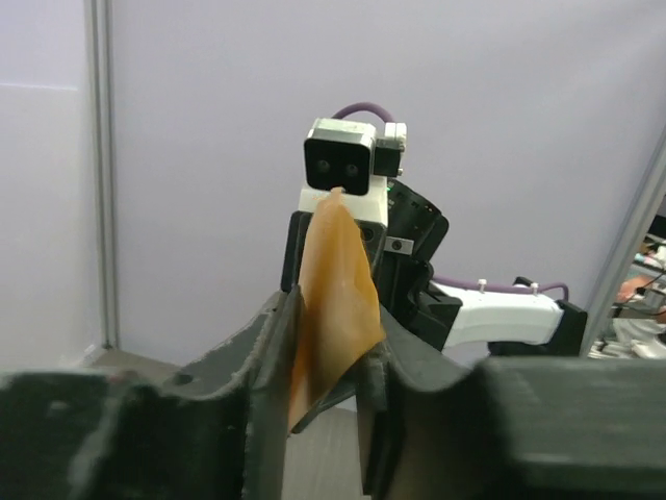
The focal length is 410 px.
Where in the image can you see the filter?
[333, 302]

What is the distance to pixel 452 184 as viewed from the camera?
0.754 meters

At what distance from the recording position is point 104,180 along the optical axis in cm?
84.2

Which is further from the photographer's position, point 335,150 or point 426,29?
point 426,29

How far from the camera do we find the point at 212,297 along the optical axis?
91.5cm

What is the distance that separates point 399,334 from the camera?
10.3 centimetres

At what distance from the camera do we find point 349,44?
70.4 cm

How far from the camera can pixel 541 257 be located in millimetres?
774

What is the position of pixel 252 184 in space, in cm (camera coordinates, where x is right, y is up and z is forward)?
(-16.3, 13.4, 81.5)

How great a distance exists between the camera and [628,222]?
72.2 cm

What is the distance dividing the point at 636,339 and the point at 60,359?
1650mm

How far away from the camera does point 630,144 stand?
686mm

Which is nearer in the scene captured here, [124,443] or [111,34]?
[124,443]

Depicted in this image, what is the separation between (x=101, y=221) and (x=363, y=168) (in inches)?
31.77

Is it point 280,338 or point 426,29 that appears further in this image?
point 426,29

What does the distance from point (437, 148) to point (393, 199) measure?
1.526 feet

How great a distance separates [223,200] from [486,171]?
514 mm

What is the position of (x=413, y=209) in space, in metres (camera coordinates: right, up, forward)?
(0.062, 0.033, 0.321)
